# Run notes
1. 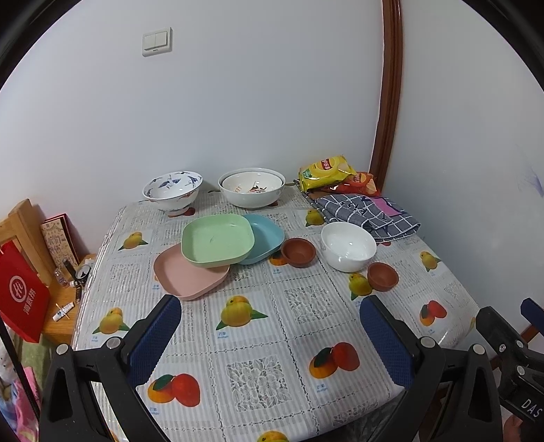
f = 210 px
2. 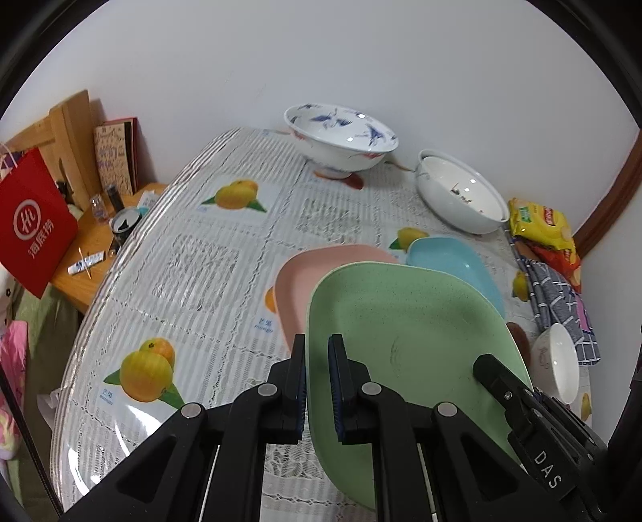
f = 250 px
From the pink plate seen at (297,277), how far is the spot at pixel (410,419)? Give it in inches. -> Around 7.4 inches, point to point.
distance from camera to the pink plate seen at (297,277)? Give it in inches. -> I'd say 9.5 inches.
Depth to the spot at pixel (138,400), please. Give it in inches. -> Somewhere near 6.0 inches.
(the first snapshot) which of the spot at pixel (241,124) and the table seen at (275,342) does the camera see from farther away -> I think the spot at pixel (241,124).
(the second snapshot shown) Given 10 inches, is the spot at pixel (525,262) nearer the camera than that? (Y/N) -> N
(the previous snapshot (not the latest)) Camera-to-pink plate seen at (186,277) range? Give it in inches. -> 15.3 inches or so.
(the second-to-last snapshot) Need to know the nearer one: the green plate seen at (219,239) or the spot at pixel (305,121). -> The green plate seen at (219,239), it seems.
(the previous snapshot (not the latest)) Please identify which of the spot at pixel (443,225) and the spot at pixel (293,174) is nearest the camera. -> I'd say the spot at pixel (443,225).
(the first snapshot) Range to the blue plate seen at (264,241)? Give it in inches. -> 19.2 inches.
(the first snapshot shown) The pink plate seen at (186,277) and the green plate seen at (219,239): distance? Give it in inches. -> It comes to 4.2 inches.
